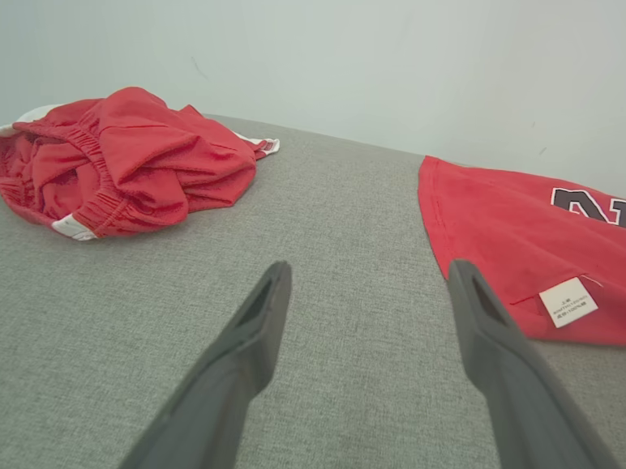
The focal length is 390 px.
<question>How far is the garment at 103,166 from me, looking through this camera?</question>
<answer>The camera is 27.1 cm from the garment at 103,166.</answer>
<question>Ignore everything else; how wide is the white care label at 568,302?</question>
<answer>roughly 2.5 cm</answer>
